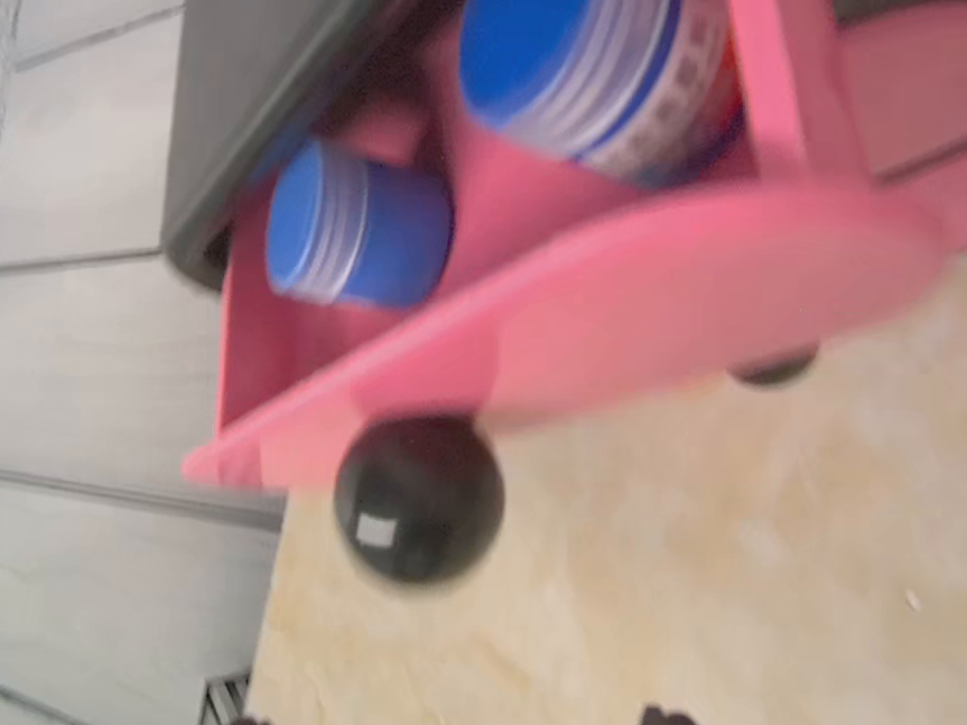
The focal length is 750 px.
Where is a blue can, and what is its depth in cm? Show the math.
Pixel: (359, 217)
Endpoints: (271, 208), (445, 262)
Apparent span = √((445 - 271)² + (262 - 208)²) = 182 px
True span ≈ 3.8 cm
Distance from the camera = focal length × true span / apparent span = 750 × 3.8 / 182 = 15.7 cm
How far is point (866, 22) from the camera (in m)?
0.120
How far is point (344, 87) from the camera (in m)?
0.138
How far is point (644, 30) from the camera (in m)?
0.097
